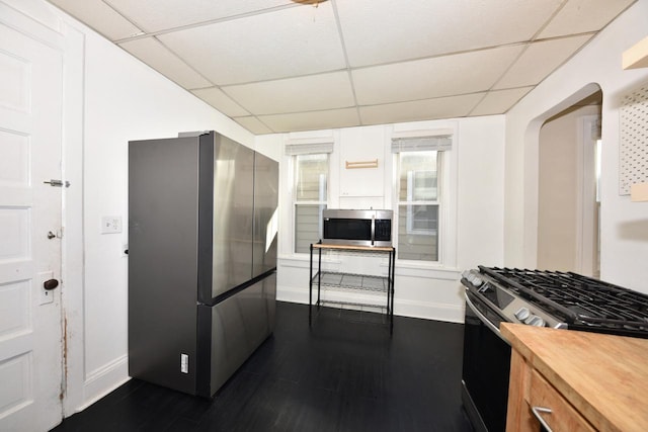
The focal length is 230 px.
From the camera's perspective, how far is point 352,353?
2.21 metres

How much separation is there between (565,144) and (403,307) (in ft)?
8.61

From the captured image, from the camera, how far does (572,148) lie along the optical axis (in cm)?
252

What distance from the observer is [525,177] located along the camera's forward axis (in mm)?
2295

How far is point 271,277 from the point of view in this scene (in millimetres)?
2424

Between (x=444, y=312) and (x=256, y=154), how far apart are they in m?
2.89

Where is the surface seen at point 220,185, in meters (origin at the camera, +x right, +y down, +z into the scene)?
(-0.73, -0.21, 1.62)

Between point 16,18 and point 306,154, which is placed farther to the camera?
point 306,154

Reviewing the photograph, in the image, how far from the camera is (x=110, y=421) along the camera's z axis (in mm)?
1430

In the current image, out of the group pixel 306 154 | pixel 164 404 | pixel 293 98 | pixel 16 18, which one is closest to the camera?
pixel 16 18

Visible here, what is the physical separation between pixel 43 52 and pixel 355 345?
3146 mm

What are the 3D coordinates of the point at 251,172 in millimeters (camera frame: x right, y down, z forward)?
(-629, -378, 1994)

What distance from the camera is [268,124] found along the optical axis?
3.09 meters

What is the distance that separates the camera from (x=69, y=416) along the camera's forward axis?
1.44 m

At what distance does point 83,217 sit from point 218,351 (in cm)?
128

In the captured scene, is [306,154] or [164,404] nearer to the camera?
[164,404]

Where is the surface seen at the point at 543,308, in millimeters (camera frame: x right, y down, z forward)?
(921, 387, 965)

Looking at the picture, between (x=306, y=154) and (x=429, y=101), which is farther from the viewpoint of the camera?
(x=306, y=154)

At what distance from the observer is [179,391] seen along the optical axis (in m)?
1.65

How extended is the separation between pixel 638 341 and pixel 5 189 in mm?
2763

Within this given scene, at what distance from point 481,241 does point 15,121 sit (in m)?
3.97

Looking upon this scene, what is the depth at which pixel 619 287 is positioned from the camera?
4.09ft

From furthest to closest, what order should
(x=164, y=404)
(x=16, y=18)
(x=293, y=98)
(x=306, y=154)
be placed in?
(x=306, y=154), (x=293, y=98), (x=164, y=404), (x=16, y=18)
